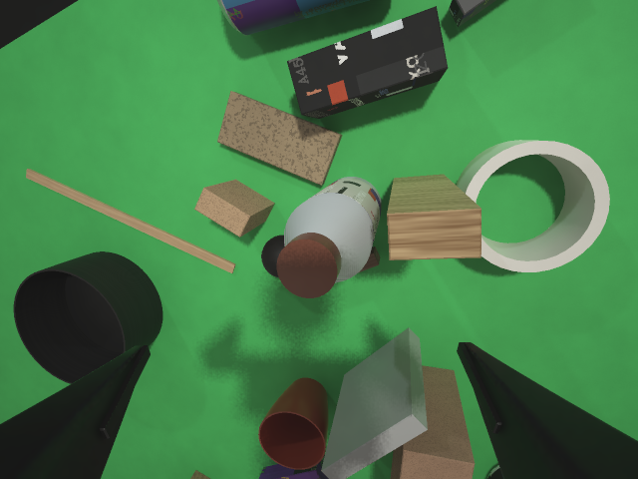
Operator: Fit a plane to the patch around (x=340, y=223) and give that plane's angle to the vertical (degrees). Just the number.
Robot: 23
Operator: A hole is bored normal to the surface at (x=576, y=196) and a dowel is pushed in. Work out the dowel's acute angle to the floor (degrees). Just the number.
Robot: 0
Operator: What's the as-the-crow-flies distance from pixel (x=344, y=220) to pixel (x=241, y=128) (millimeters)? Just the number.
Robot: 168
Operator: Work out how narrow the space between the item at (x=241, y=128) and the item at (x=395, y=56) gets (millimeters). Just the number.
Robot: 5
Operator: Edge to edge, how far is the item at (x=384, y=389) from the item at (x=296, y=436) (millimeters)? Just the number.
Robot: 18
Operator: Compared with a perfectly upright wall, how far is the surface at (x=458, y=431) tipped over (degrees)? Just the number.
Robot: 0
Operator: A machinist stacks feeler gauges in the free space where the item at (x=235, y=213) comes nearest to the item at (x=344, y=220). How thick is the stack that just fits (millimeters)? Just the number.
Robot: 45
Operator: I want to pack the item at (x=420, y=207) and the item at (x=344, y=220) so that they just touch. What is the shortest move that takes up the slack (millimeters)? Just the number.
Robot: 12
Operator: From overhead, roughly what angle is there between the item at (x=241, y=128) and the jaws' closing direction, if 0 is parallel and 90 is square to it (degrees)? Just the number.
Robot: 21
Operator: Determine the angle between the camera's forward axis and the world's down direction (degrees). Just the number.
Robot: 20
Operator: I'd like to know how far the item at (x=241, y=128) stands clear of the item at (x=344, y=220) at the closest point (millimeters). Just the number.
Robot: 5
